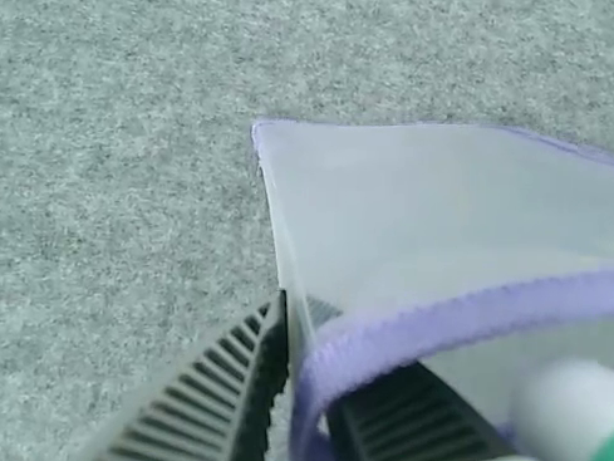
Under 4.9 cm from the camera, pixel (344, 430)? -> no
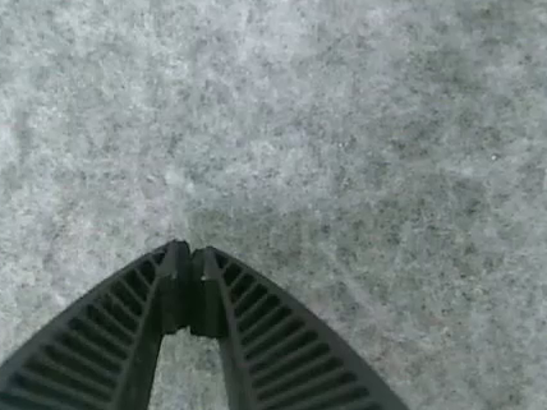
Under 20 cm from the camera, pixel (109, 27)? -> yes
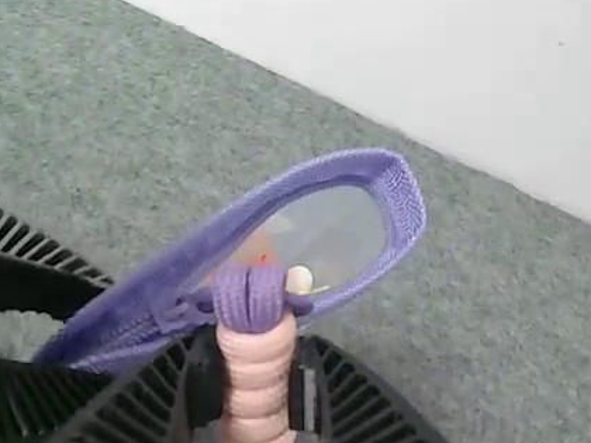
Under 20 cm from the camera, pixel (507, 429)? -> no
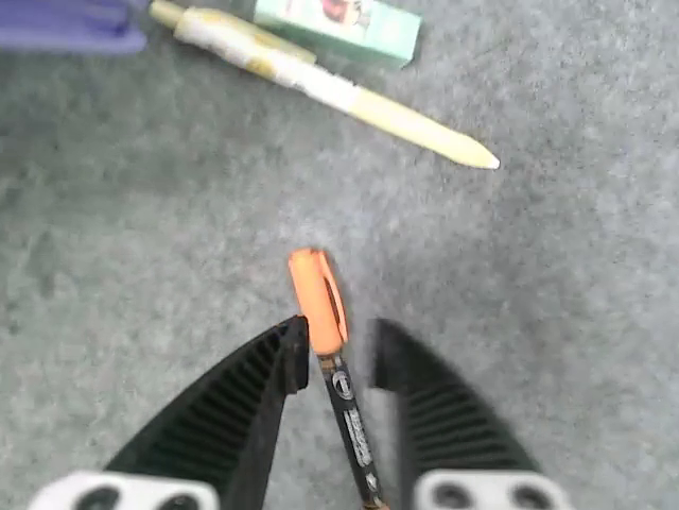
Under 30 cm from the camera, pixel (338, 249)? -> yes
